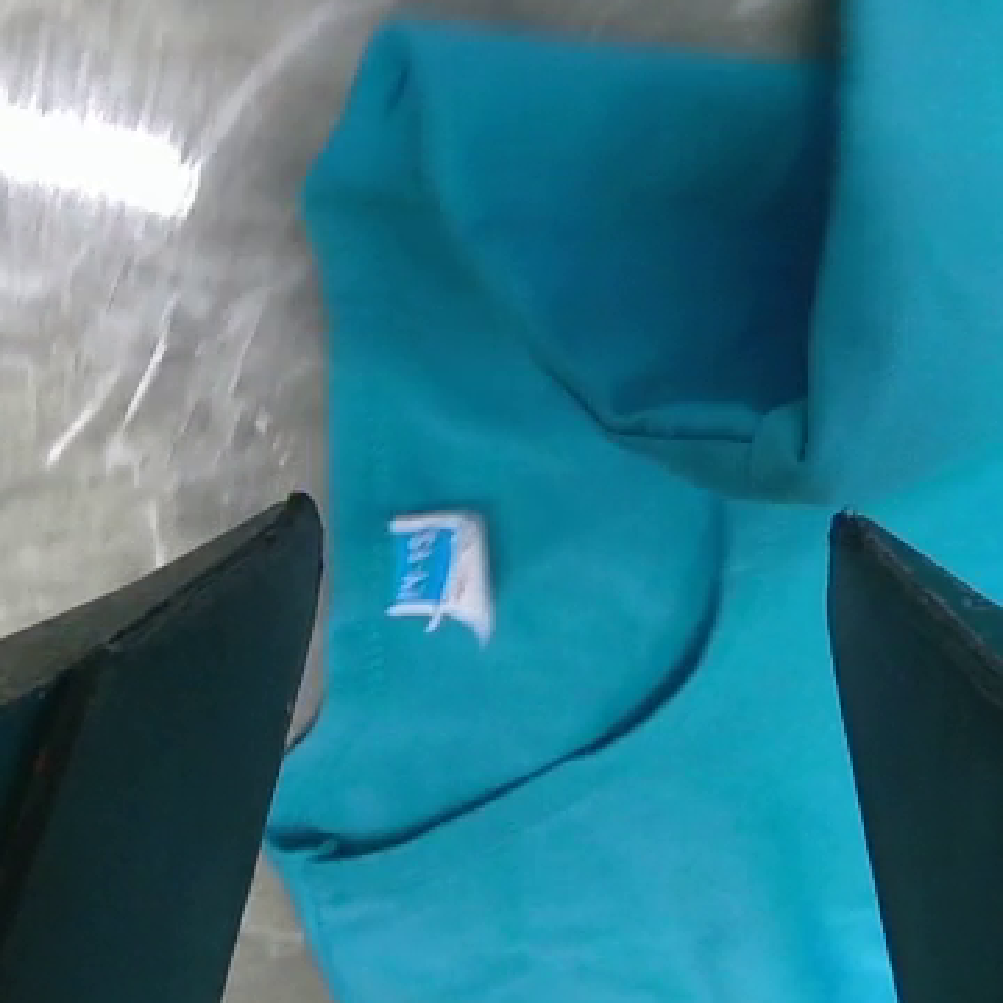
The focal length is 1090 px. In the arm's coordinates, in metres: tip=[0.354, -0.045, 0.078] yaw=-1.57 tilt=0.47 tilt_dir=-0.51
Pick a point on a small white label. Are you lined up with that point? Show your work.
Small white label: at (436, 550)
Going straight down, the gripper lands at: (502, 341)
Gap right in the picture: about -0.016 m
Gap up in the picture: about -0.045 m
Picture right, in the arm's axes = (cos(yaw), sin(yaw)) = (cos(-1.57), sin(-1.57)) = (0.001, -1.000)
Picture up, in the arm's axes = (-sin(yaw), cos(yaw)) = (1.000, 0.001)
Move = gap right * picture right + gap up * picture up = -0.016 * (0.001, -1.000) + (-0.045) * (1.000, 0.001) = (-0.045, 0.016) m
New position = tip + move = (0.354, -0.045) + (-0.045, 0.016) = (0.309, -0.029) m
Distance to move = sqrt((-0.045)^2 + 0.016^2) = 0.048 m
Lined up (within 0.02 m)? 0.048 >= 0.02, so no
